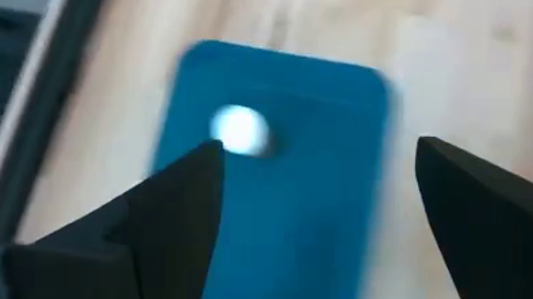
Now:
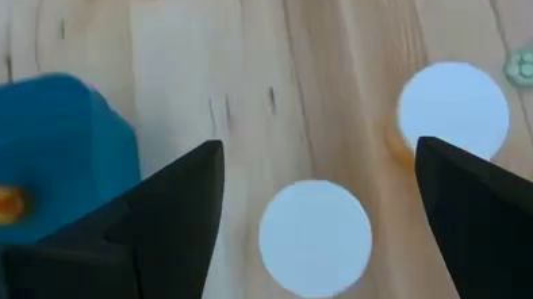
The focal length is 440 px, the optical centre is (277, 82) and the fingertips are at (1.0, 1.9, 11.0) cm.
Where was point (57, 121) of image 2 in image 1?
[321, 93]
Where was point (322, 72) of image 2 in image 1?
out of view
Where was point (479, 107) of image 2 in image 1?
out of view
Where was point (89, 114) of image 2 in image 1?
[350, 97]
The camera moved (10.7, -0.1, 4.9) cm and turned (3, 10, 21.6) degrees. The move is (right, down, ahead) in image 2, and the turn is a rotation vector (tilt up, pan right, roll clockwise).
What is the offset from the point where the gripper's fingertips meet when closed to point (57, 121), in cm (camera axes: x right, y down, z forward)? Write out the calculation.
Same point in image 1: (321, 93)
Lens distortion: small
With the camera's turn undone = (321, 93) rotated by (-3, -10, -21.6) degrees = (251, 113)
Disparity in x = 251 - 57 = 194 px
Pixels from centre = 251 - 277 = -26 px
Depth = (focal length * move right - pixels from centre * move ahead) / disparity = (440 * 10.7 - (-26) * 4.9) / 194 = (4708 - (-127.4)) / 194 = 4835.4 / 194 = 24.9 cm
Right of the camera = (x - centre x) * depth / focal length = (57 - 277) * 24.9 / 440 = -12.4 cm
Down from the camera = (y - centre y) * depth / focal length = (121 - 82) * 24.9 / 440 = 2.2 cm
Offset = (right, down, depth) - fingertips = (-12.4, 2.2, 24.9) - (1.0, 1.9, 11.0) = (-13.4, 0.3, 13.9) cm
Between the fingers? no
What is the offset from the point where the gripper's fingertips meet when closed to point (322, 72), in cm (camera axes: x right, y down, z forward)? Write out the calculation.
Same point in image 1: out of view, so can't triangulate
Depth ~ 26.2 cm
Right of the camera = (x - centre x) * depth / focal length = (322 - 277) * 26.2 / 440 = 2.7 cm
Down from the camera = (y - centre y) * depth / focal length = (72 - 82) * 26.2 / 440 = -0.6 cm
Offset = (right, down, depth) - fingertips = (2.7, -0.6, 26.2) - (1.0, 1.9, 11.0) = (1.7, -2.5, 15.2) cm
Between the fingers? no
